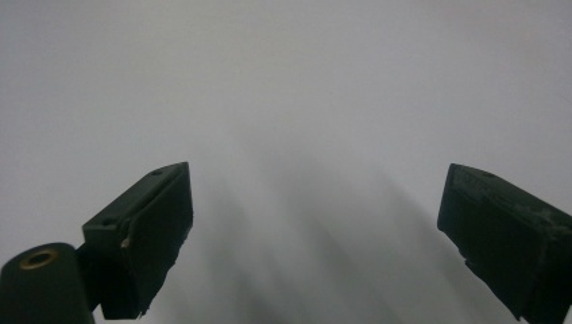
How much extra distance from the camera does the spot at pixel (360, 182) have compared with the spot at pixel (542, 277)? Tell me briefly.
Just about 9.3 centimeters.

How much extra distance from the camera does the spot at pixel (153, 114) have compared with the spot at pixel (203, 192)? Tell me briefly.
Just about 2.5 centimeters.

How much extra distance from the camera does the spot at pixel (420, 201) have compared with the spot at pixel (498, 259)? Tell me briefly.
Just about 7.8 centimeters.

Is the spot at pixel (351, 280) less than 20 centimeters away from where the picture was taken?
yes

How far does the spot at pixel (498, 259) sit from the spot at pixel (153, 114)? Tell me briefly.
Just about 17.2 centimeters.

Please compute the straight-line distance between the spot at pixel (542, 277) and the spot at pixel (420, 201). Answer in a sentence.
The distance is about 9.0 centimeters.

